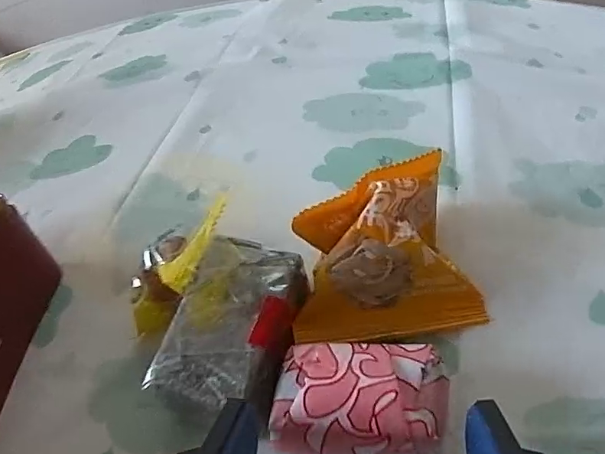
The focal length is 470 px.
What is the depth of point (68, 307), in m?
0.18
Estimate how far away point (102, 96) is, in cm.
30.9
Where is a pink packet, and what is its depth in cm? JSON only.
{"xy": [361, 405], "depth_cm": 12.3}
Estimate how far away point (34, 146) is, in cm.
28.2
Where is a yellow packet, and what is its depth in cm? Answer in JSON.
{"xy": [174, 275], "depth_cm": 13.6}
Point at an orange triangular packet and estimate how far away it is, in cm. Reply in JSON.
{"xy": [391, 259], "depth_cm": 15.3}
